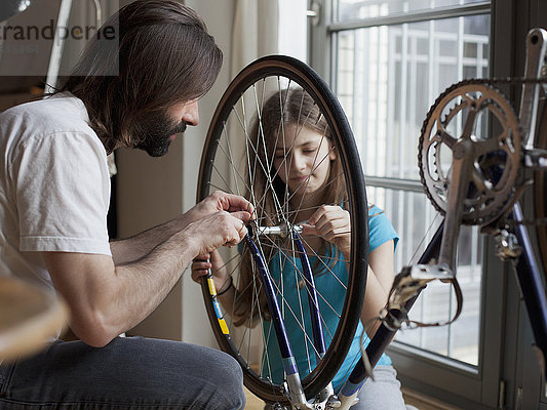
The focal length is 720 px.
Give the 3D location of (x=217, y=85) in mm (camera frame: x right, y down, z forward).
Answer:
(-205, -435, 2615)

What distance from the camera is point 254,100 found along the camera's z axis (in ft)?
8.12

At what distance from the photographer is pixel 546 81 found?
84 centimetres

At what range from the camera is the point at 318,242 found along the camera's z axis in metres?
1.74

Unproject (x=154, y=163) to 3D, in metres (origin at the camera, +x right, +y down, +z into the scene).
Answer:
(-0.48, -0.17, 2.88)

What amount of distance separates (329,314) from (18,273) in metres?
0.74

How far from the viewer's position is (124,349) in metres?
1.39

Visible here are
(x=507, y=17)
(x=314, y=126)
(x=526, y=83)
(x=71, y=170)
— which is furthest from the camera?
(x=507, y=17)

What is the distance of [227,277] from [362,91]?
1.03m

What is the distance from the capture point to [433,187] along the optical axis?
103 centimetres

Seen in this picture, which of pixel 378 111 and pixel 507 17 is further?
pixel 378 111

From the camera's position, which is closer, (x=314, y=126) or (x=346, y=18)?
(x=314, y=126)

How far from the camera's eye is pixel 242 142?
2.53 meters

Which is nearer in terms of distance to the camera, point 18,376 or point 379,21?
point 18,376

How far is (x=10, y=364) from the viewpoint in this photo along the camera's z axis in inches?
51.2

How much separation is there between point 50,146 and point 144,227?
1.79m

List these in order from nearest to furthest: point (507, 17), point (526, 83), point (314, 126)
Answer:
point (526, 83)
point (314, 126)
point (507, 17)

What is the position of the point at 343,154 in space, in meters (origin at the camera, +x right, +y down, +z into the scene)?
(0.12, -0.09, 1.25)

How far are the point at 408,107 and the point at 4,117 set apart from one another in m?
1.49

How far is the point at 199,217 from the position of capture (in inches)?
59.9

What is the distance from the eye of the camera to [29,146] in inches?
47.2

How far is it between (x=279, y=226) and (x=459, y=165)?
2.13 feet

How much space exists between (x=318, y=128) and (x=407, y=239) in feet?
3.20
